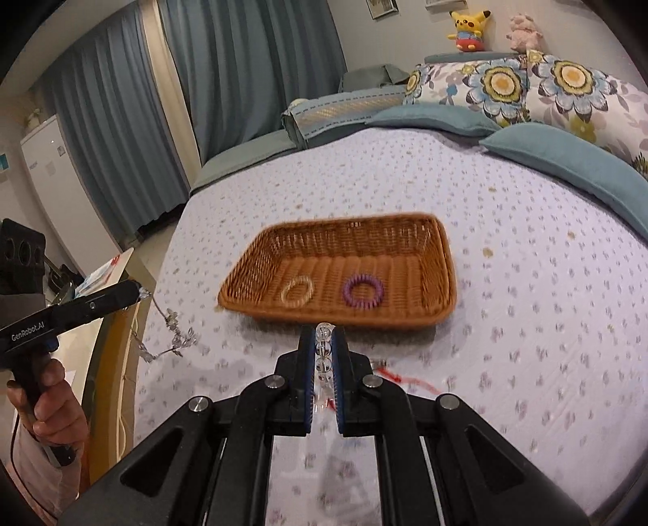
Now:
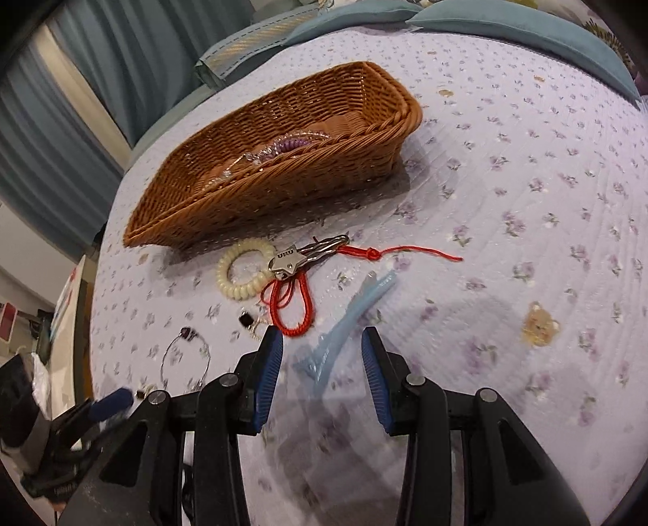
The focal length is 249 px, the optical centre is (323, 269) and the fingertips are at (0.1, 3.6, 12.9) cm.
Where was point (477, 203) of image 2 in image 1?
[470, 363]
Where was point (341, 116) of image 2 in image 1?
[406, 258]
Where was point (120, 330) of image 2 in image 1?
[188, 357]
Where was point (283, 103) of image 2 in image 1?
[365, 229]
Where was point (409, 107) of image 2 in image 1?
[449, 298]
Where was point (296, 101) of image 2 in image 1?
[376, 231]
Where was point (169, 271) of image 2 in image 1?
[246, 333]
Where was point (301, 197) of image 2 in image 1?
[363, 326]
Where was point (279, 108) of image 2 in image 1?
[361, 232]
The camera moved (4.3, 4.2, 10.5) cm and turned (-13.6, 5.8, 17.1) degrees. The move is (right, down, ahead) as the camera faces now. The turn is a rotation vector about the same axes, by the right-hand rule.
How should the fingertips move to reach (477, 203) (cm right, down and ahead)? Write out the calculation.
Match in image 1: (470, 363)
Lens distortion: too large to triangulate
Estimated depth ≈ 13.6 cm
Right of the camera ≈ 10.1 cm
Down from the camera ≈ -4.3 cm
Offset = (right, down, depth) - fingertips = (10.1, -4.3, 13.6) - (0.1, 3.6, 12.9) = (10.0, -7.9, 0.7) cm
Between the fingers? no
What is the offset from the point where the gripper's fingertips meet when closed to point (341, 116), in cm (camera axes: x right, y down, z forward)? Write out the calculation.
Match in image 1: (406, 258)
Lens distortion: too large to triangulate
Estimated depth ≈ 24.3 cm
Right of the camera ≈ 2.1 cm
Down from the camera ≈ -17.3 cm
Offset = (right, down, depth) - fingertips = (2.1, -17.3, 24.3) - (0.1, 3.6, 12.9) = (2.0, -20.9, 11.4) cm
Between the fingers? no
